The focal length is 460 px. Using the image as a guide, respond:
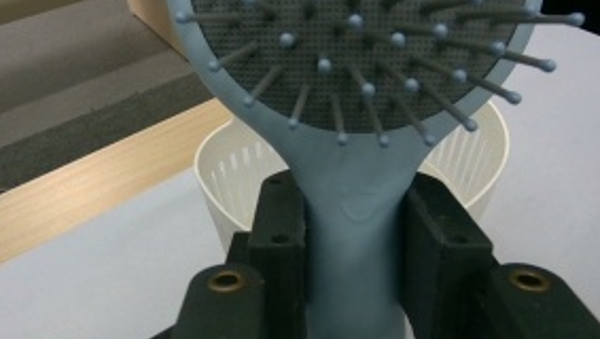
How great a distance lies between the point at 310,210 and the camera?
0.302 ft

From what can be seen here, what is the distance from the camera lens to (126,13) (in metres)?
2.111

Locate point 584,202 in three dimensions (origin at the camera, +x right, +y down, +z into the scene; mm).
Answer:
(208, 24, 329)

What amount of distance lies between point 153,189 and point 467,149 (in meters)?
0.231

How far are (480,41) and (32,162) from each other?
159.4 cm

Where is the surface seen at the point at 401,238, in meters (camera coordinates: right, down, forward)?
(0.021, 0.014, 0.094)

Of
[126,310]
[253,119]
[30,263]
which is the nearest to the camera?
[253,119]

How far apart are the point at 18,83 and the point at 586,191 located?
1.922 metres

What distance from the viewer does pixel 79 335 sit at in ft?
0.901

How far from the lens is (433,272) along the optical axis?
3.07 inches

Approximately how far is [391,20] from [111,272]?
28.3 cm

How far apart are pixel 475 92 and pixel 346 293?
0.151 ft

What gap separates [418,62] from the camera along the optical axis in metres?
0.079

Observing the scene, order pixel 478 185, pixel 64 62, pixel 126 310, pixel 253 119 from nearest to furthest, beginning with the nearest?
pixel 253 119 → pixel 478 185 → pixel 126 310 → pixel 64 62

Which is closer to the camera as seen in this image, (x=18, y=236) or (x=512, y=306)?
(x=512, y=306)

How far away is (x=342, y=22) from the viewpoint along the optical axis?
7.9cm

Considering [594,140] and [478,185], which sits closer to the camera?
[478,185]

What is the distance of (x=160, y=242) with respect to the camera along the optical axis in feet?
1.053

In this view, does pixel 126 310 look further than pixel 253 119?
Yes

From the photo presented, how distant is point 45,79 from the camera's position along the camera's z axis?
175.1 cm

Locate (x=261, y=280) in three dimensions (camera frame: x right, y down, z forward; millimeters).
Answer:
(-6, 17, 72)

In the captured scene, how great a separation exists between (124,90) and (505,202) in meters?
1.592

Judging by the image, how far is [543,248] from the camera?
0.996 ft
